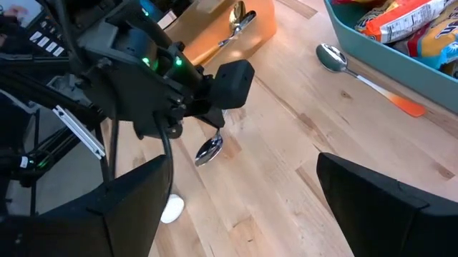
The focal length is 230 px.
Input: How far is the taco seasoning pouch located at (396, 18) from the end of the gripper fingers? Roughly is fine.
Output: Measured from the fingertips, the taco seasoning pouch located at (396, 18) is 27 centimeters away.
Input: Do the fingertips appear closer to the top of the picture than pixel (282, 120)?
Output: No.
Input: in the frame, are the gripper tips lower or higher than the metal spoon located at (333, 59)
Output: The gripper tips are lower in the frame.
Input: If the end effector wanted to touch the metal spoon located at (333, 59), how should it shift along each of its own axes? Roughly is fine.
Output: Along the gripper's own axes, the metal spoon located at (333, 59) is offset from the fingertips by 15 centimeters to the right, 3 centimeters up and 27 centimeters forward.
